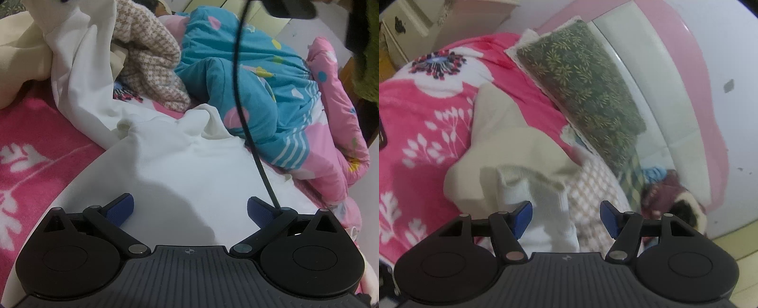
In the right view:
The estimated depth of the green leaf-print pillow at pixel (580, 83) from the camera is 40.8 cm.
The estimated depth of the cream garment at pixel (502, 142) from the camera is 22.5 cm.
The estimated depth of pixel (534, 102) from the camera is 38.8 cm.
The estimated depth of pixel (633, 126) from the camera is 53.5 cm.
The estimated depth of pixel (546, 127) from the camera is 38.3 cm.
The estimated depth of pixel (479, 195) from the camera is 18.4 cm.
